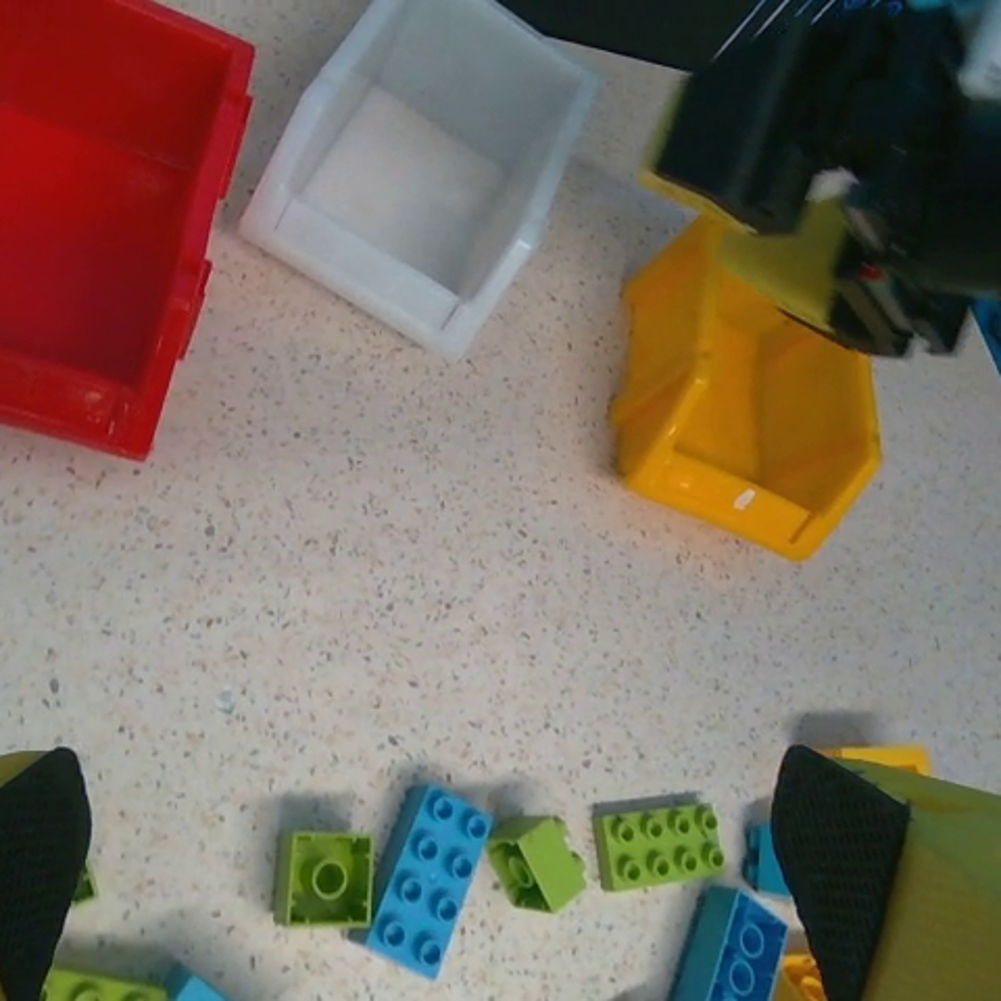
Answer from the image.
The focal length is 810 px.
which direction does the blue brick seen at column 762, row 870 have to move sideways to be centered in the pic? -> left
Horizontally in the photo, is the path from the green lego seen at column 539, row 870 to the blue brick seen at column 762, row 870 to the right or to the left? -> right
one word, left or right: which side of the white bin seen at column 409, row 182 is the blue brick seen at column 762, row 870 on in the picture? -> right
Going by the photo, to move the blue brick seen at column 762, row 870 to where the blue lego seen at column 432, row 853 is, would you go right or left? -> left
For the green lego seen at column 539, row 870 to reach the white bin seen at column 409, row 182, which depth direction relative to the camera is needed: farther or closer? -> farther
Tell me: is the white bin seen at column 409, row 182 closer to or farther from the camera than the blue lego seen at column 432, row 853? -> farther
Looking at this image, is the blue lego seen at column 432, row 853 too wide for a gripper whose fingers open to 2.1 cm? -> yes
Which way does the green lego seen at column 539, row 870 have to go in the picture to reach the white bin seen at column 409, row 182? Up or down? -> up
